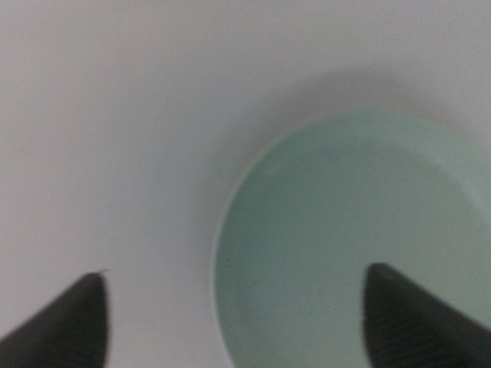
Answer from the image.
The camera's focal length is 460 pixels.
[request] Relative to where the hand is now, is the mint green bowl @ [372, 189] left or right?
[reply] right
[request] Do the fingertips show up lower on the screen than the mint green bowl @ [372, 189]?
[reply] yes
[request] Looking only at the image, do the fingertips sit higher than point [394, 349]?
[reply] yes
